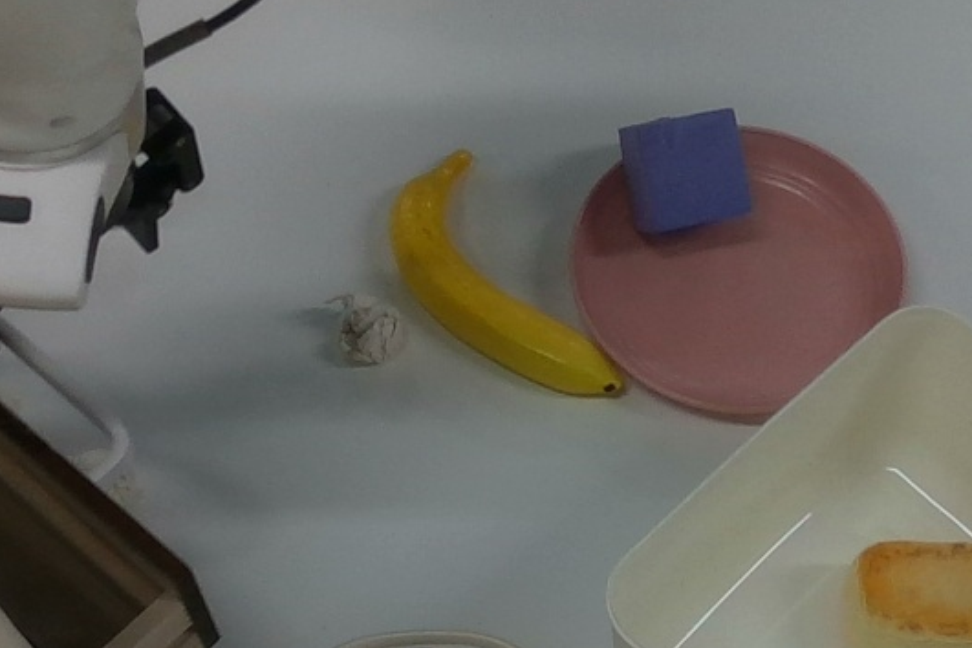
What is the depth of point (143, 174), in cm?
77.0
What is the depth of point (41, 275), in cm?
59.6
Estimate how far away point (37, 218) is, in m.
0.595
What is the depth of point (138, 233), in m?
0.805
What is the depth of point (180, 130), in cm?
72.4
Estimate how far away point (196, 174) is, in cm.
77.3
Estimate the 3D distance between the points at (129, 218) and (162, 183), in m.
0.033
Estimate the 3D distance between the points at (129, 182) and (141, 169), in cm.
9.9
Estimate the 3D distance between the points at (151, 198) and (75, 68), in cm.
21.7
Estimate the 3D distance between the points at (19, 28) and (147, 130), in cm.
21.4
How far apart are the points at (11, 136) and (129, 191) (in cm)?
10.9
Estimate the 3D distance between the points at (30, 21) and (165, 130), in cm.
21.9
